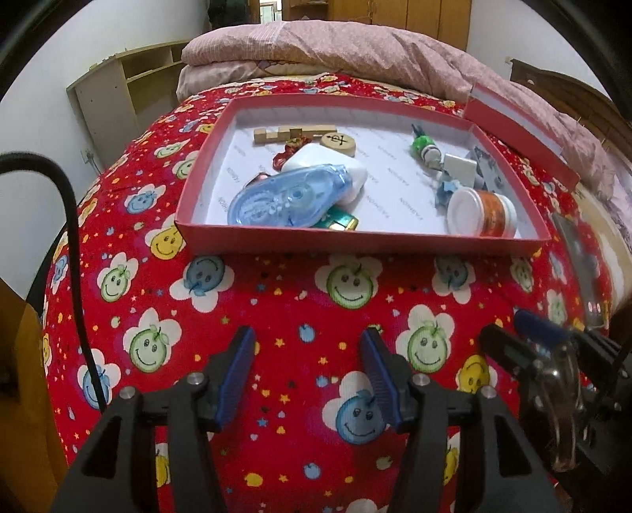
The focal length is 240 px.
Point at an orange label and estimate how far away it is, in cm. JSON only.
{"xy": [482, 213], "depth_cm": 11.8}
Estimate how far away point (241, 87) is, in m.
0.390
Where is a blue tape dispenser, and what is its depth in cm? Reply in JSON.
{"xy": [284, 197], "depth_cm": 13.6}
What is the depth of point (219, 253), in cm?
14.1
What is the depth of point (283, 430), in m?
0.100
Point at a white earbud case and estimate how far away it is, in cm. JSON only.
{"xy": [317, 156], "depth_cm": 15.7}
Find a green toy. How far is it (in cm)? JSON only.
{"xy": [423, 144], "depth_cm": 18.1}
